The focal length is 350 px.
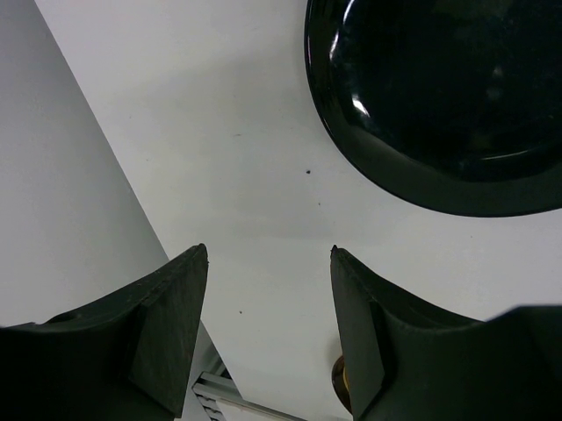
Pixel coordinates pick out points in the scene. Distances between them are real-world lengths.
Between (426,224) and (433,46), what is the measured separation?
0.094 m

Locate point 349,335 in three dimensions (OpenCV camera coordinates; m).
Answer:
(0.020, 0.038, 0.106)

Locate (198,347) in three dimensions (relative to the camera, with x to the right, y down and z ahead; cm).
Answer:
(-12.2, 19.4, 48.4)

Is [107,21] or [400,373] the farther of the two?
[107,21]

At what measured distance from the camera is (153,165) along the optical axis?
0.877 feet

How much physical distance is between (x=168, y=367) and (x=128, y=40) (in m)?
0.203

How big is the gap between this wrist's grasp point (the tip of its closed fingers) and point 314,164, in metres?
0.077

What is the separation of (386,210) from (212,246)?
15.3 centimetres

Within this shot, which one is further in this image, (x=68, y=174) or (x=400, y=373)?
(x=68, y=174)

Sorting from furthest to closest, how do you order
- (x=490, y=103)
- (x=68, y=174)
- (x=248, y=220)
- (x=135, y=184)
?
(x=68, y=174) → (x=135, y=184) → (x=248, y=220) → (x=490, y=103)

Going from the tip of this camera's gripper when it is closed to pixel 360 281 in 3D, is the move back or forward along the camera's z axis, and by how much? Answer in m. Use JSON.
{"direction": "back", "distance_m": 0.049}

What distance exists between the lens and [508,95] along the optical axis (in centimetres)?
14.4

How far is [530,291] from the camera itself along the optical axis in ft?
0.624

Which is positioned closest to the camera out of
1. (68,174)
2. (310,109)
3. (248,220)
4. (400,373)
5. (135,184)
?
(400,373)

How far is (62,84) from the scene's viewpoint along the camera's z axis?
32.8 cm

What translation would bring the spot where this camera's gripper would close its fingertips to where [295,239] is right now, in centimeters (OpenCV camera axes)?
(1.5, 0.1, 9.6)

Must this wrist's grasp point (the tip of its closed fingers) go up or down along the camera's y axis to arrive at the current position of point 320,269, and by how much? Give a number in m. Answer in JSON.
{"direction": "down", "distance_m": 0.024}

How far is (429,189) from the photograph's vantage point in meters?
0.171

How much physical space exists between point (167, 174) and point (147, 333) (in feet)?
0.655

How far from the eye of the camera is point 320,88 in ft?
0.561

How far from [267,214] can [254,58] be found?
10.3 cm

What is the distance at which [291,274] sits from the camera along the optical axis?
10.56 inches

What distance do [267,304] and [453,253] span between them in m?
0.165

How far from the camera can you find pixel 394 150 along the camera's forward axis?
173mm

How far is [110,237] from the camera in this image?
1.271ft

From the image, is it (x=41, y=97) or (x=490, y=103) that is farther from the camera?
(x=41, y=97)

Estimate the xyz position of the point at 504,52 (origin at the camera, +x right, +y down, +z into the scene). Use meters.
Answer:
(0.089, -0.064, 0.137)
